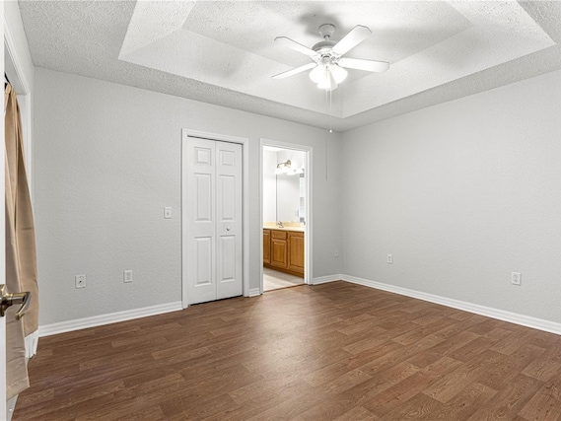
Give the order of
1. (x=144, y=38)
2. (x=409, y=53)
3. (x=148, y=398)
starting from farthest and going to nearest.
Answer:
(x=409, y=53)
(x=144, y=38)
(x=148, y=398)

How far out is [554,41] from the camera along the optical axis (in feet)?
8.23

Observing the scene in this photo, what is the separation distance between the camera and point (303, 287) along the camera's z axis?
15.7 feet

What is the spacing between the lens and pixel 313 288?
4728mm

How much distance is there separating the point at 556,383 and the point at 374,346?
3.97 ft

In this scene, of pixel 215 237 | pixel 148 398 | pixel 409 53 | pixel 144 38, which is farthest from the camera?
pixel 215 237

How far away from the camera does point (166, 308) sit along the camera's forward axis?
370 cm

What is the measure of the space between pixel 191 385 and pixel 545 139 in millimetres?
3723

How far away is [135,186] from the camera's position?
139 inches

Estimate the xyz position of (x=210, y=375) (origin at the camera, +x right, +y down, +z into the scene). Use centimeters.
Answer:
(-49, 115, 229)

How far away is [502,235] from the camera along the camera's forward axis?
11.0 feet

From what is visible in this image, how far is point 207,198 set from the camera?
160 inches

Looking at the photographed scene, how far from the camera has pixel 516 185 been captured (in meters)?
3.23

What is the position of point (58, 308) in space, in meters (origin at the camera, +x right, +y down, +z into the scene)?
(-2.07, 0.91, 3.12)

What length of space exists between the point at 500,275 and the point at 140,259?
3857mm

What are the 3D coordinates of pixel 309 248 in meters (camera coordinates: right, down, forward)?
(0.44, 0.59, 4.97)

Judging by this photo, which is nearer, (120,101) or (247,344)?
(247,344)

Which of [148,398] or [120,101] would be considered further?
[120,101]

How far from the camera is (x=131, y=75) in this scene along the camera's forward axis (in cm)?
323

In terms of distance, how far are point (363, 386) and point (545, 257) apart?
7.61 ft

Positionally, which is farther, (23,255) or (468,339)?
(468,339)

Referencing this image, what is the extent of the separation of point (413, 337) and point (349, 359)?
78 centimetres

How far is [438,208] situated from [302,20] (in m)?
2.65
